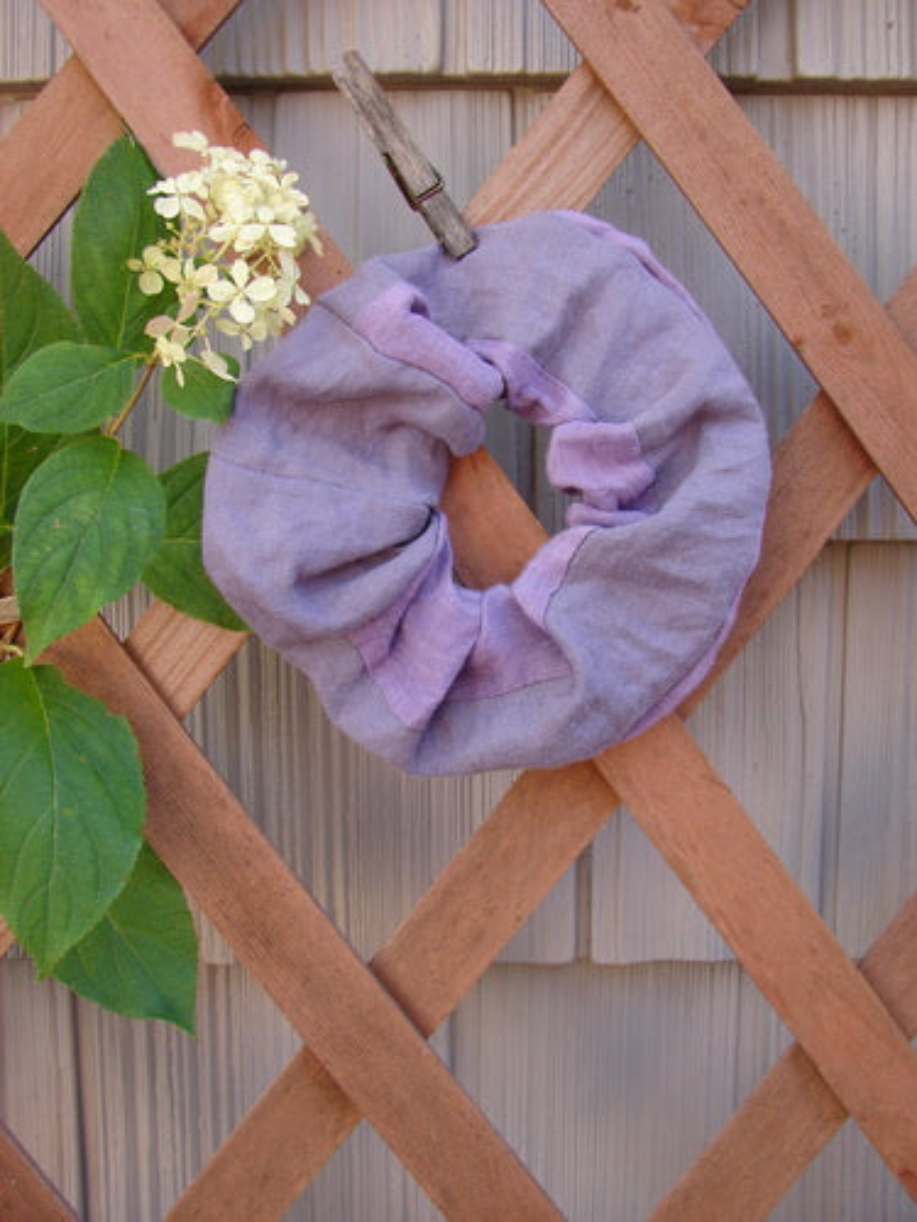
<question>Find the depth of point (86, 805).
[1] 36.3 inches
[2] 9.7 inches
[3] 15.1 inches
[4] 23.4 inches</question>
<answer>[4]</answer>
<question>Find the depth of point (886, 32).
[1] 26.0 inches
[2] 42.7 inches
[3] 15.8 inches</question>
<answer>[1]</answer>
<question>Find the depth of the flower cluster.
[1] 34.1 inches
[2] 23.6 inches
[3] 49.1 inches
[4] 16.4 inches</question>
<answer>[2]</answer>
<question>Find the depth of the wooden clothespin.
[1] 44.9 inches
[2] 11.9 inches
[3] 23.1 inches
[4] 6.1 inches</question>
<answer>[3]</answer>
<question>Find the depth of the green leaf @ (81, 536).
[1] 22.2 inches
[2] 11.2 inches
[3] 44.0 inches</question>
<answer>[1]</answer>
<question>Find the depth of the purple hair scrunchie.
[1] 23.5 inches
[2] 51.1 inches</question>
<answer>[1]</answer>
